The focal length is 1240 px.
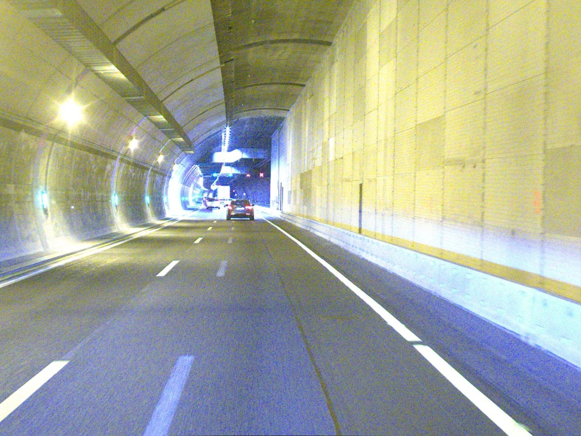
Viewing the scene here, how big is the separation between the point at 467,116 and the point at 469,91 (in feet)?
1.46

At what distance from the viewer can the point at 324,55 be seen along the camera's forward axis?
194 ft

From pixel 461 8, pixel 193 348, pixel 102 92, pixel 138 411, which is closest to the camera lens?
pixel 138 411

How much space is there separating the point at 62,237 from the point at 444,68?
1397 cm

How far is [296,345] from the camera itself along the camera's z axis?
12.4 metres

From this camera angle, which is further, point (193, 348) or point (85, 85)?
point (85, 85)

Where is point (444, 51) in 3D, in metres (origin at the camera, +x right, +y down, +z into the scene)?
(3.09, -3.32, 25.09)

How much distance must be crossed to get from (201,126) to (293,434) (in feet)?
238

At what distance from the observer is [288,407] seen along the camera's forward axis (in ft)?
29.3

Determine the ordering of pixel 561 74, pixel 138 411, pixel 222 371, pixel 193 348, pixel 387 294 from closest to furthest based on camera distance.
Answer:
pixel 138 411
pixel 222 371
pixel 193 348
pixel 561 74
pixel 387 294

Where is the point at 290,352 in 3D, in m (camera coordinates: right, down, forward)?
(0.00, 1.28, 11.93)

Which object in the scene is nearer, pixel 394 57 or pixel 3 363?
pixel 3 363

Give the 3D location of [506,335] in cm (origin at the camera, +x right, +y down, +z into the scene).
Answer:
(234, 126, 1351)

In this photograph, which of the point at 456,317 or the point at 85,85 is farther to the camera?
the point at 85,85

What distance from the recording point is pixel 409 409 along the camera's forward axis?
29.4 feet

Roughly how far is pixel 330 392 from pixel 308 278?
1305cm

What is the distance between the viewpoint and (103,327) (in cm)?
1424

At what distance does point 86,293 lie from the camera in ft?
62.3

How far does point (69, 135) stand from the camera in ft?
117

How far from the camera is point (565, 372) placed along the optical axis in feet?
35.1

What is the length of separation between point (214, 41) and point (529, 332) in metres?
32.2

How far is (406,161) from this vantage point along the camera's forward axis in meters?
31.3

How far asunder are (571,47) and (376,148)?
79.8 ft
